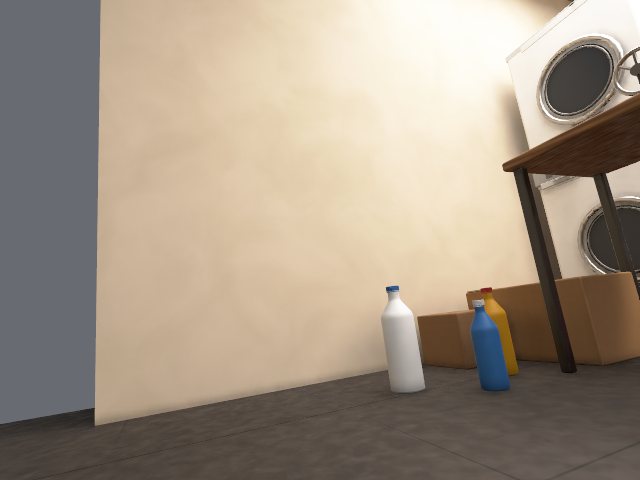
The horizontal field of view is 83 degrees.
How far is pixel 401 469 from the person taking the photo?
609mm

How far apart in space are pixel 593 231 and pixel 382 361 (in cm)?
127.8

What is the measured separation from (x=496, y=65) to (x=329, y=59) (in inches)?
50.78

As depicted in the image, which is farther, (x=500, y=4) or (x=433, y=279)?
(x=500, y=4)

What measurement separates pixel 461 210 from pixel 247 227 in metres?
1.213

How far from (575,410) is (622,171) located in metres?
1.467

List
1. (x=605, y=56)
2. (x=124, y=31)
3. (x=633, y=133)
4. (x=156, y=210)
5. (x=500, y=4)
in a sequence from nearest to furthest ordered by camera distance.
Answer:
1. (x=633, y=133)
2. (x=156, y=210)
3. (x=124, y=31)
4. (x=605, y=56)
5. (x=500, y=4)

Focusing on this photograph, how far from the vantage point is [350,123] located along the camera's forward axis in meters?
1.904

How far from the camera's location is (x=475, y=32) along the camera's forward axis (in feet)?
8.162

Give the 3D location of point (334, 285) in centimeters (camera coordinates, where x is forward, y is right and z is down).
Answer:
(165.1, 6.6, 20.6)

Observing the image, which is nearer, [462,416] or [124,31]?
[462,416]

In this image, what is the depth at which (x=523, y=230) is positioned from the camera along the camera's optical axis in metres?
2.198

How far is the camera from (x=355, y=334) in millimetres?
1632

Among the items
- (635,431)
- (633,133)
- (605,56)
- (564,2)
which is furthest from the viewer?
(564,2)

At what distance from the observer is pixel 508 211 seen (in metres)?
2.189

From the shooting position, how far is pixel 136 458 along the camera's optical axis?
0.826m

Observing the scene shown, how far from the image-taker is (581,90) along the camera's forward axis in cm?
189.6

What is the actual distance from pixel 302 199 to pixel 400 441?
45.38 inches

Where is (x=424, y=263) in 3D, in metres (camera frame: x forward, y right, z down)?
(1.867, 0.535, 0.120)

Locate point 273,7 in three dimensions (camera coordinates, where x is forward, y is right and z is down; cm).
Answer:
(189.8, -24.2, -121.0)

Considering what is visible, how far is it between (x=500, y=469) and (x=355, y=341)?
1.067 metres

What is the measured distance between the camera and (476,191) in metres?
2.129
